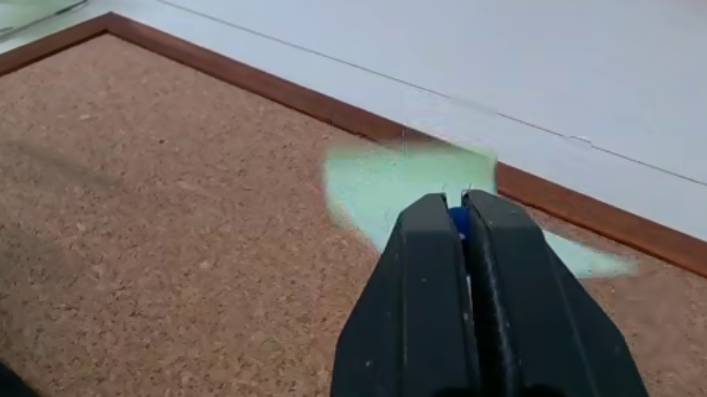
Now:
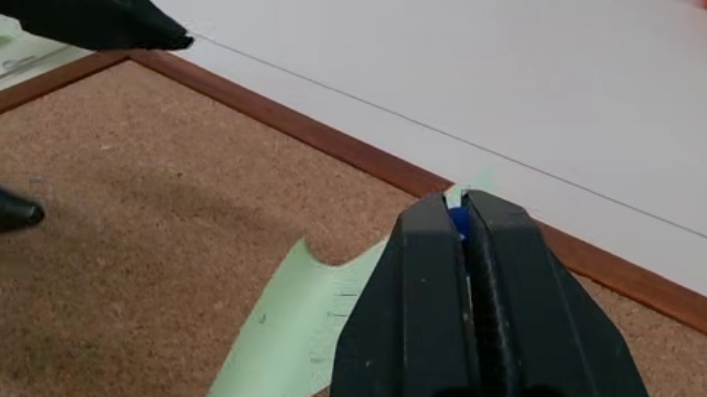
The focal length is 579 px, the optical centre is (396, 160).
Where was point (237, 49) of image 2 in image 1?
[218, 22]
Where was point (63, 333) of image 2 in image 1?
[42, 296]
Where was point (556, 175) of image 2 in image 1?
[547, 132]
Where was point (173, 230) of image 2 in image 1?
[155, 194]
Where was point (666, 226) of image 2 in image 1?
[660, 178]
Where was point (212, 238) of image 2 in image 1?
[197, 200]
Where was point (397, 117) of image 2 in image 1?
[383, 83]
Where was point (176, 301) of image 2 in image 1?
[160, 261]
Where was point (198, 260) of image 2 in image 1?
[182, 221]
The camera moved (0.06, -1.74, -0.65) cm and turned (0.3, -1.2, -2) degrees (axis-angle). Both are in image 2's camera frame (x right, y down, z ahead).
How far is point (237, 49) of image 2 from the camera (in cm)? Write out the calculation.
In image 1: (218, 22)
Lens distortion: small
Without the rotation = (218, 22) rotated by (-0.3, 1.2, 2) degrees = (236, 20)
Parallax in y = 20 - 49 = -29 px
Pixels from centre = 20 - 160 = -140 px
Depth = (focal length * move down - pixels from centre * move ahead) / parallax = (579 * (-1.74) - (-140) * (-0.65)) / (-29) = (-1007.46 - 91) / (-29) = -1098.46 / (-29) = 37.9 cm
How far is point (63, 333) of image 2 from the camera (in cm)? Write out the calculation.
In image 1: (42, 296)
Lens distortion: small
Without the rotation = (42, 296) rotated by (-0.3, 1.2, 2) degrees = (54, 285)
Parallax in y = 285 - 333 = -48 px
Pixels from centre = 285 - 160 = 125 px
Depth = (focal length * move down - pixels from centre * move ahead) / parallax = (579 * (-1.74) - 125 * (-0.65)) / (-48) = (-1007.46 - (-81.25)) / (-48) = -926.21 / (-48) = 19.3 cm
